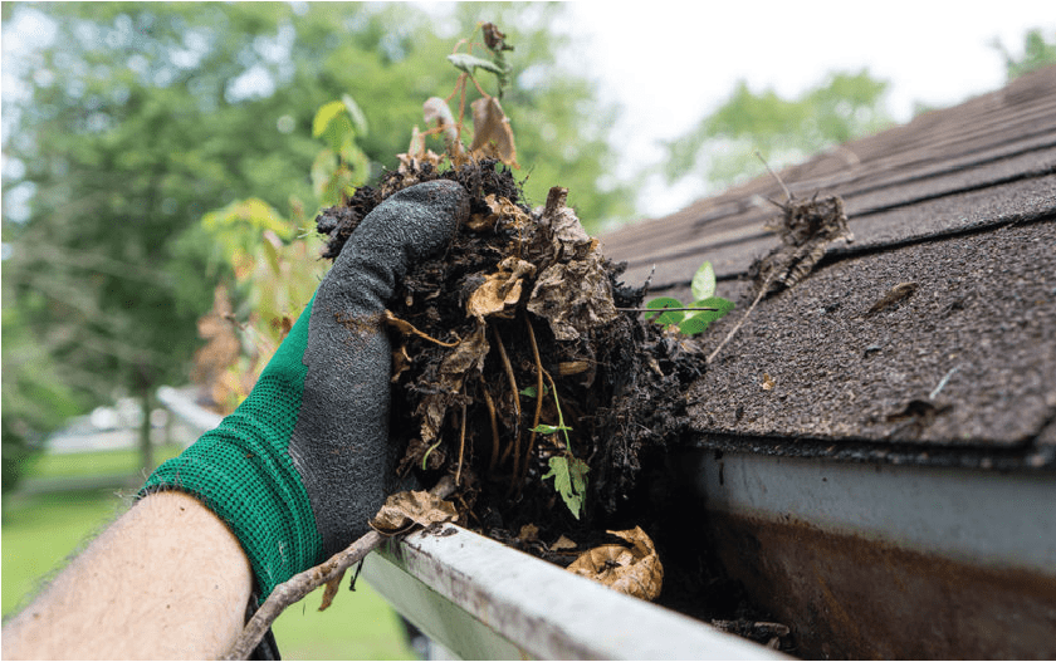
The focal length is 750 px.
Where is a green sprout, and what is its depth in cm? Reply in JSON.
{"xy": [565, 462], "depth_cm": 31.7}
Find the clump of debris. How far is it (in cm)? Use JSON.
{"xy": [543, 390], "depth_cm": 32.6}
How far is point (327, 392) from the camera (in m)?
0.316
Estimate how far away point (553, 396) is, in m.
0.333
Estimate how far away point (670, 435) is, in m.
0.320
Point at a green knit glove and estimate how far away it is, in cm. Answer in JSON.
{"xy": [321, 402], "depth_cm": 31.8}
